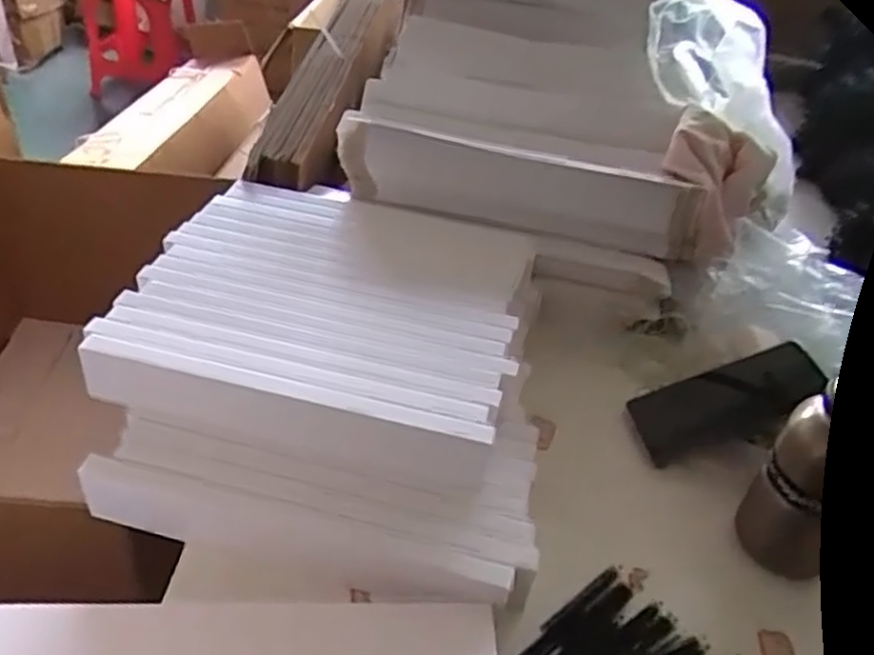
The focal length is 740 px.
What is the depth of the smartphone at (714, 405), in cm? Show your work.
Edges: (639, 438), (822, 371)
Actual size across the line of sight ≈ 16.9 cm
Size in the image = √((822 - 639)² + (438 - 371)²) = 195 px
Distance from the camera = focal length × actual size / size in the image = 740 × 16.9 / 195 = 64.1 cm
